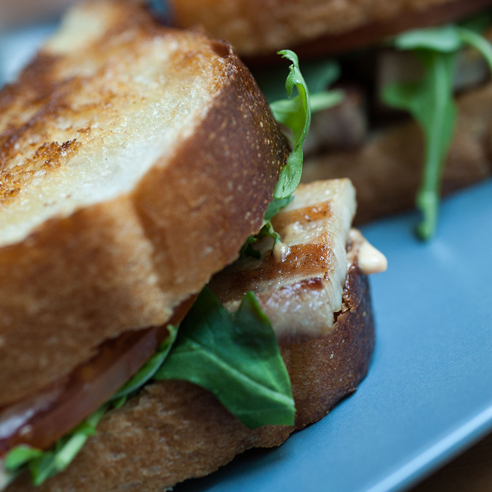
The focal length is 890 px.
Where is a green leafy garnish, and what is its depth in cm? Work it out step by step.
Pixel: (433, 125)
Edges: (428, 51), (430, 236)
Apparent span = √((430 − 428)² + (236 − 51)²) = 185 px
Actual span ≈ 4.6 cm
Depth = focal length × actual span / apparent span = 890 × 4.6 / 185 = 22.1 cm
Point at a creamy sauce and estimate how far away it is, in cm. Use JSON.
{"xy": [365, 255], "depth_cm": 16.8}
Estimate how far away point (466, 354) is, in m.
0.16
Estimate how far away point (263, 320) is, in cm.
14.9
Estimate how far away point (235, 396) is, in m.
0.15
